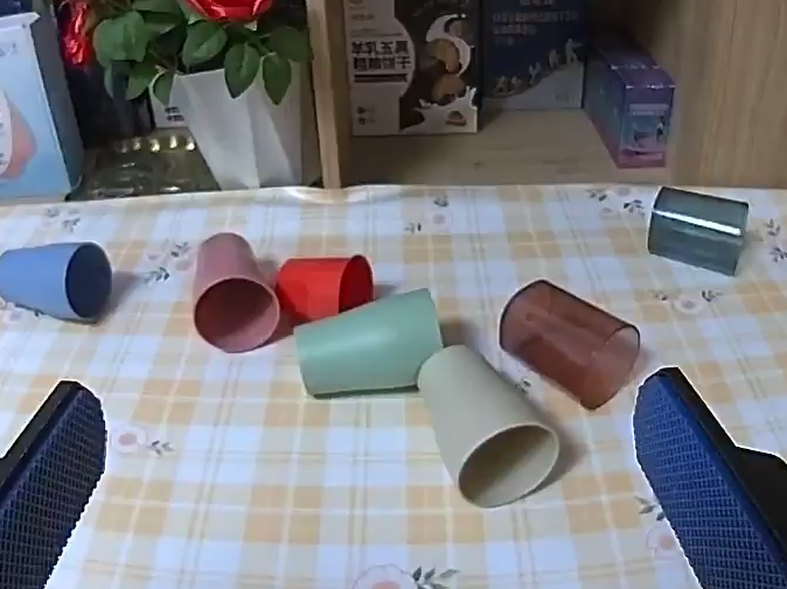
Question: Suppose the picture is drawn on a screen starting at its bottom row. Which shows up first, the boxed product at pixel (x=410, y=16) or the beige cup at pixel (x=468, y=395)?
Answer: The beige cup.

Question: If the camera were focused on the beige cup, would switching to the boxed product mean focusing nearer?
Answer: No.

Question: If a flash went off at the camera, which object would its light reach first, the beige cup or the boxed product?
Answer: The beige cup.

